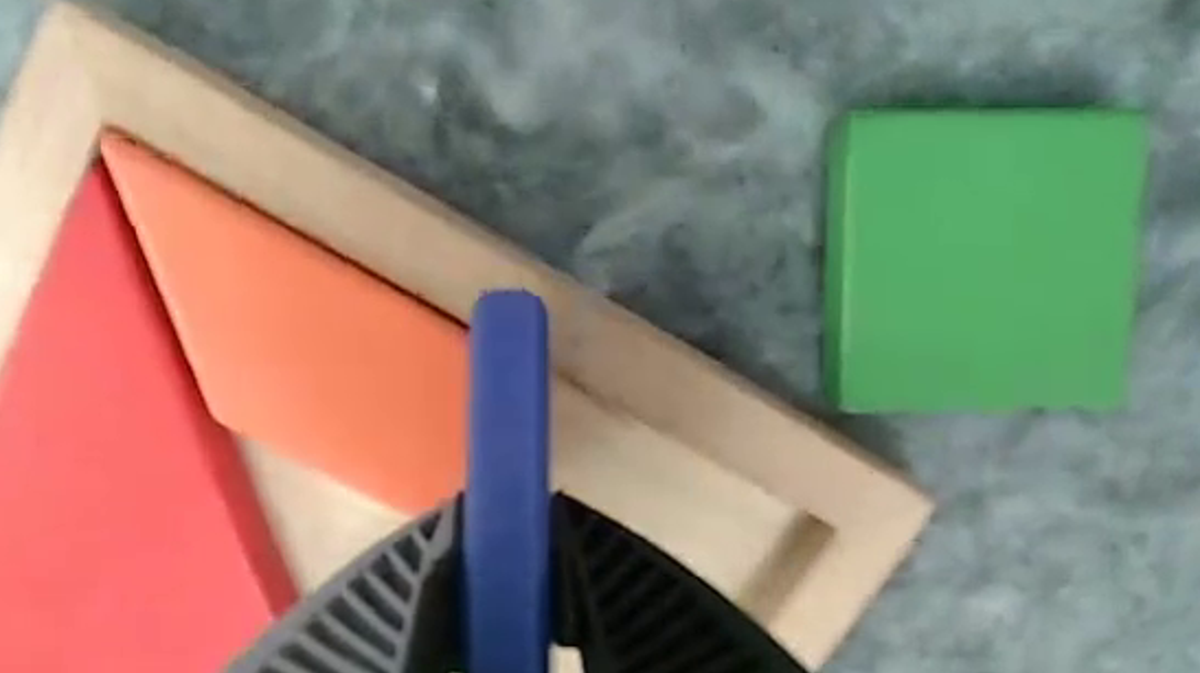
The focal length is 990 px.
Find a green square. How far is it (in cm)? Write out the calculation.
Position in the image: (979, 224)
Endpoints: (825, 260), (1137, 260)
Size in pixels = 1137 - 825 = 312 px
Actual size ≈ 3.7 cm
Depth = focal length × actual size / size in pixels = 990 × 3.7 / 312 = 11.7 cm
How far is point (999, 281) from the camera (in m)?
0.119
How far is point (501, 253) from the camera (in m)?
0.119
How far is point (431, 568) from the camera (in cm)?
10.6
